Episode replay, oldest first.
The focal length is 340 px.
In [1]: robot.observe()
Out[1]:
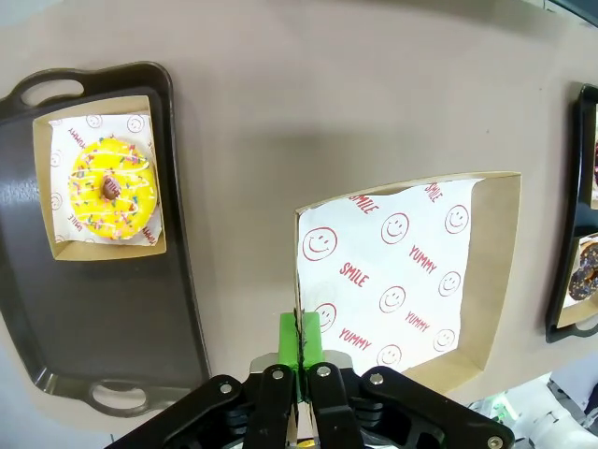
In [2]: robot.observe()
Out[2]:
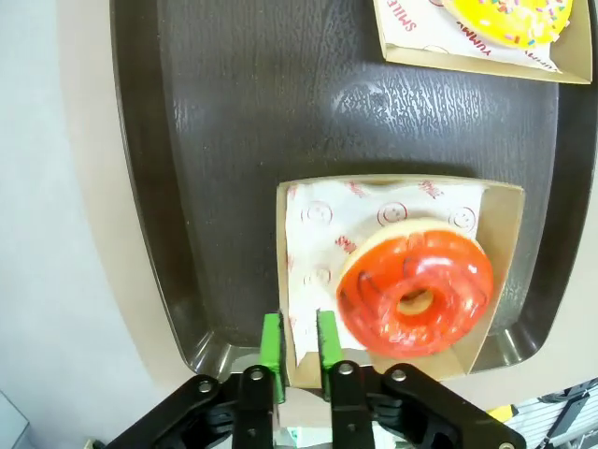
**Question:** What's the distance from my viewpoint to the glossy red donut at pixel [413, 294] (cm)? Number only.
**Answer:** 19.1

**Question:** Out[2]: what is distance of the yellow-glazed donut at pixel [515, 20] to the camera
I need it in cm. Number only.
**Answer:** 11.7

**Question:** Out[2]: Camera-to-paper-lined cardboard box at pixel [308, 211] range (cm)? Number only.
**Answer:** 19.1

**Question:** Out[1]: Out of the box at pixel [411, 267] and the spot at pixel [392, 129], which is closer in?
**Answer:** box at pixel [411, 267]

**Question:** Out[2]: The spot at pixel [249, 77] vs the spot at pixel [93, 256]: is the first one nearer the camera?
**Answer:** Yes

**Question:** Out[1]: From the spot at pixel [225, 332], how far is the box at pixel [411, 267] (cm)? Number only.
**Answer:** 26.3

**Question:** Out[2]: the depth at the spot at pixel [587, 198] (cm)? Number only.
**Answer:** 16.0

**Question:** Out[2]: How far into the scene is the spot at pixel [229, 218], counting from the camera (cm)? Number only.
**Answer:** 21.5

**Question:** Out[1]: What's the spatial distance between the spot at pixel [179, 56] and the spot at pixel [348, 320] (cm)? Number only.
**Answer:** 28.0

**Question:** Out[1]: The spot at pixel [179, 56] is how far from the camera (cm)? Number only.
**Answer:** 28.3

